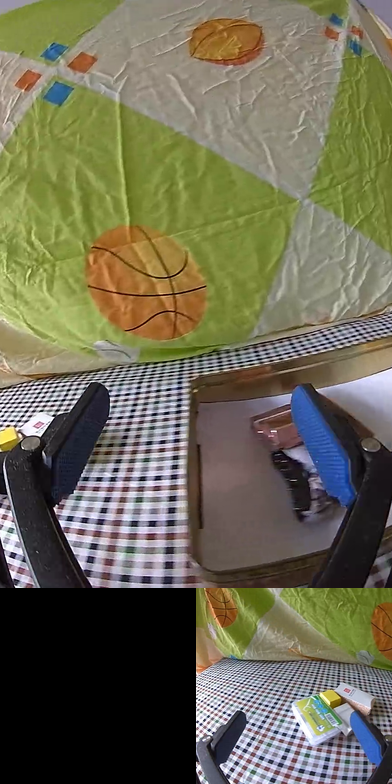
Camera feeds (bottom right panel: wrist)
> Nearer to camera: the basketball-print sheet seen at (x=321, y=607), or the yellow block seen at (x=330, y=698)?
Closer: the yellow block
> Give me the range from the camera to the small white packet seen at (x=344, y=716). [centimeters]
Approximately 17.3 centimeters.
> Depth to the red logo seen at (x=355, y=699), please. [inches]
Roughly 7.8 inches from the viewpoint.
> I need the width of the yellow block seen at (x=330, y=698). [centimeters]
Probably around 3.4 centimeters.
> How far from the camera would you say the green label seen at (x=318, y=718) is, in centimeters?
I'd estimate 16.8 centimeters.
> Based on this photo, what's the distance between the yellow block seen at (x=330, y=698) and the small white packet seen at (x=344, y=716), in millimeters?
I get 38 millimeters.
